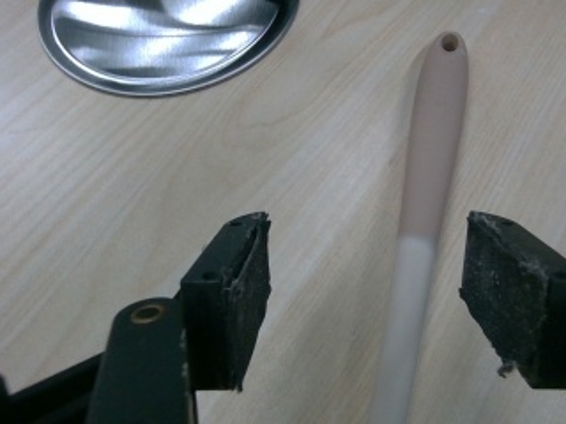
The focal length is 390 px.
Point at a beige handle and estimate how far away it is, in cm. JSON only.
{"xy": [444, 75], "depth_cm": 19.1}
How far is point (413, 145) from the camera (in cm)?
17.8
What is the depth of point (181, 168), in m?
0.177
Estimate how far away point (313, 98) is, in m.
0.193
